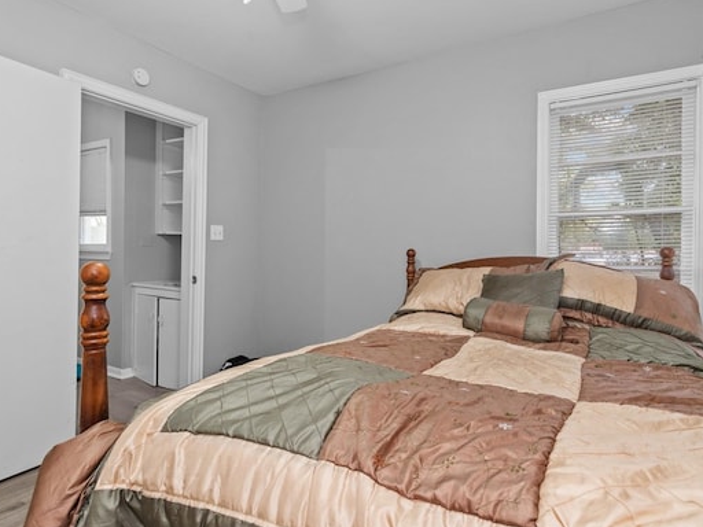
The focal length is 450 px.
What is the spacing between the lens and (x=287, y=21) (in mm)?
2711

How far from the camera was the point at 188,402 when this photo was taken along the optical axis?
1.10 metres

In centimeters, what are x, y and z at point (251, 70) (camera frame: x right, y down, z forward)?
(-75, -147, 342)

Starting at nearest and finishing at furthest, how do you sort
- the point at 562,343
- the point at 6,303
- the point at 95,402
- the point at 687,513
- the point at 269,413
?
the point at 687,513
the point at 269,413
the point at 95,402
the point at 562,343
the point at 6,303

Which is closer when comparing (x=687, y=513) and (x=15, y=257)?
(x=687, y=513)

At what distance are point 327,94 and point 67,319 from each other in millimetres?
2423

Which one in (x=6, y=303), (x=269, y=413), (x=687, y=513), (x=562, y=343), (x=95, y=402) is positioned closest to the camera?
(x=687, y=513)

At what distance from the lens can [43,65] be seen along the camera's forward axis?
2.44m

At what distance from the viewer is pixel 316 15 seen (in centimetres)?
263

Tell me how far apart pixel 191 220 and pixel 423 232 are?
1.72 metres

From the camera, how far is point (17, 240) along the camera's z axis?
2248 millimetres

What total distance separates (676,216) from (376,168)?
1879 millimetres

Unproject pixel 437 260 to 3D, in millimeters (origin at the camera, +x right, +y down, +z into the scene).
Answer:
(592, -25, 3121)

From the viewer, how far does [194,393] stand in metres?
1.16

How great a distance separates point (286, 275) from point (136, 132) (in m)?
1.86

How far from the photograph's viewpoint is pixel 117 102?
2.80m

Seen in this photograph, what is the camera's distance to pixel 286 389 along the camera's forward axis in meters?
1.14

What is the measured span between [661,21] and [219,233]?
3.16 m

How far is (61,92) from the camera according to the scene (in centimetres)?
241

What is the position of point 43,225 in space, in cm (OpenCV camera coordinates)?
(-159, -20, 235)

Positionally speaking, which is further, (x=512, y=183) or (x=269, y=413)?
(x=512, y=183)

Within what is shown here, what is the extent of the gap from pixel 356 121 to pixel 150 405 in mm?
2788
